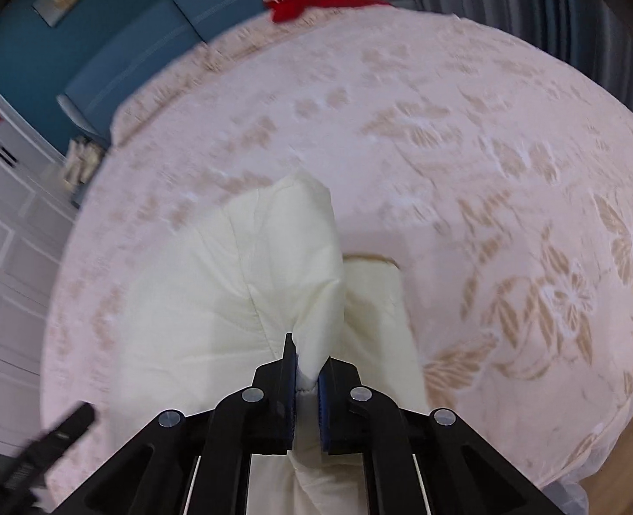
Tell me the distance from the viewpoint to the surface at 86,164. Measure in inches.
Approximately 49.4 in
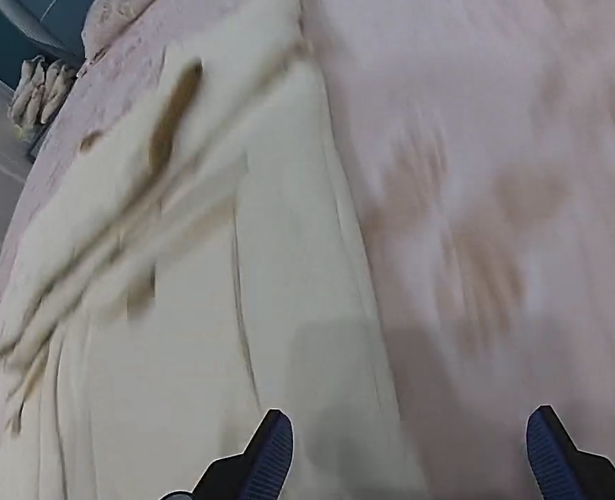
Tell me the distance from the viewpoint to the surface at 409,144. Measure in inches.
Approximately 7.5 in
